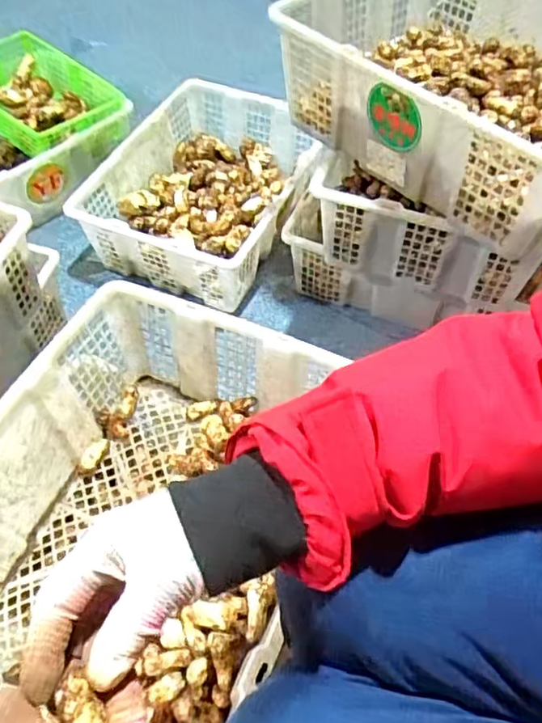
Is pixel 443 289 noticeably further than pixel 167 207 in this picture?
No

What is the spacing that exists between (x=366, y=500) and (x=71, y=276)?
95.1cm

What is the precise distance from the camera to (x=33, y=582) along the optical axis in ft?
2.13

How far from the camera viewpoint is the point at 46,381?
0.65 meters

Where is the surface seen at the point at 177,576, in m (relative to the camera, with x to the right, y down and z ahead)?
(-0.046, 0.105, 0.283)

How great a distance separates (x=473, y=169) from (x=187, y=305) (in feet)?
1.22

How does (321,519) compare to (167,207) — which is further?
(167,207)

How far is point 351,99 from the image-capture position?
0.75m

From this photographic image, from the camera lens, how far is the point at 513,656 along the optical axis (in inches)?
13.75

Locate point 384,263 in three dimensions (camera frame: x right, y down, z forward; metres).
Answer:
(0.174, -0.151, 0.887)

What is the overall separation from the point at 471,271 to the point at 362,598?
582 millimetres

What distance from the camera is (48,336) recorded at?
101.6 cm

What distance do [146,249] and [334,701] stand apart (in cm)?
82.4

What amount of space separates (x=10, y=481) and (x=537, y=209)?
667mm

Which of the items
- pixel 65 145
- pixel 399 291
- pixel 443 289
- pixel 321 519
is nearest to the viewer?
pixel 321 519

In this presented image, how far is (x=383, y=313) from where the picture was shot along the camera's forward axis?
3.369 feet

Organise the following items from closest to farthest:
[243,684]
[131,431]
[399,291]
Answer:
1. [243,684]
2. [131,431]
3. [399,291]

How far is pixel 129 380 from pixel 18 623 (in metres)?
0.32

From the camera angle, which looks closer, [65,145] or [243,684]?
[243,684]

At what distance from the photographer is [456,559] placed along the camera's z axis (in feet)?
1.19

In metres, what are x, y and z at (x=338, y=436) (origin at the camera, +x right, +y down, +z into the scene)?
(0.036, 0.040, 0.312)

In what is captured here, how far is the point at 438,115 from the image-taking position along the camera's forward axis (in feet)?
2.12

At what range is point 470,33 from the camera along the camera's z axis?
3.022 feet
